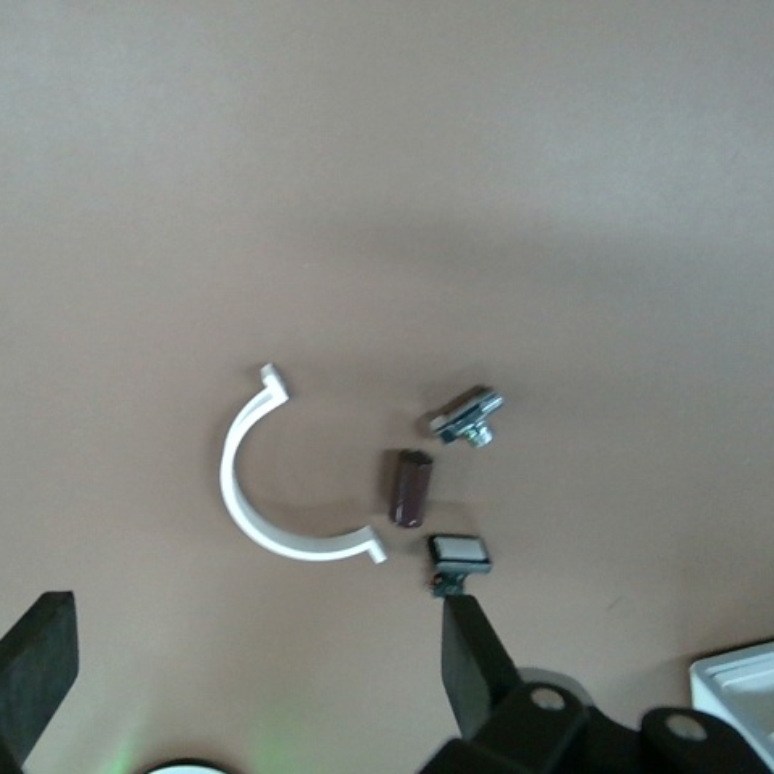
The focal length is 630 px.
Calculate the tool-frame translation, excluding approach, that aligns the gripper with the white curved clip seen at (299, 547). right 1.0 centimeters; down 10.4 centimeters
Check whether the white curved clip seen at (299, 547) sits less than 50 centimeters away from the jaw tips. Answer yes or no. yes
